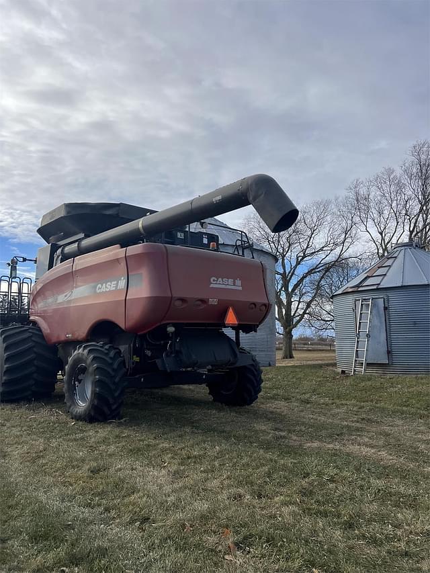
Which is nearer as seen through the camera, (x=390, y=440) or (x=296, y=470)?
(x=296, y=470)

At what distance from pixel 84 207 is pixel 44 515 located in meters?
5.65

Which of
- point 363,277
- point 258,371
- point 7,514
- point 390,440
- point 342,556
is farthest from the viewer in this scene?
point 363,277

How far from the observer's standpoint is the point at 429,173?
2952 cm

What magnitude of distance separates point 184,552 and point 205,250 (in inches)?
177

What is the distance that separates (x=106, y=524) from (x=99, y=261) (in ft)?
13.9

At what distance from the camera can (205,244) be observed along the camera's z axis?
7645 mm

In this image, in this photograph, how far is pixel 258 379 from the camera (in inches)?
300

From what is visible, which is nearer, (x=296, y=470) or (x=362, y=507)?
(x=362, y=507)

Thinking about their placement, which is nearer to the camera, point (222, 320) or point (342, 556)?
point (342, 556)

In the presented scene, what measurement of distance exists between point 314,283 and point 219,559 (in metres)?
30.6

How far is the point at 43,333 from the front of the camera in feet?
26.2

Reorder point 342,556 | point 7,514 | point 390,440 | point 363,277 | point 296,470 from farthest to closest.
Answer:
point 363,277, point 390,440, point 296,470, point 7,514, point 342,556

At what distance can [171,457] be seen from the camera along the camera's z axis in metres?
4.56

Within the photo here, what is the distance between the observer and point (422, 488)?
150 inches

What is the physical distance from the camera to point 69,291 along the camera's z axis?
7.20 metres

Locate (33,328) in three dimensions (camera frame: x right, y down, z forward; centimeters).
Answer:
(-325, 75, 803)

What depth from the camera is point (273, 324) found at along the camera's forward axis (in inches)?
821

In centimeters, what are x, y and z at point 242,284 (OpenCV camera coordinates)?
(43, -3, 683)

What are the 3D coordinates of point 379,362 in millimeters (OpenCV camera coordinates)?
(5344, 2460, 14500)

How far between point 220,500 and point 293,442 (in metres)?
2.21

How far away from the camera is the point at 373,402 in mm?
10070

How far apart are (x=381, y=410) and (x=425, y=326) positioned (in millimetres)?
6795
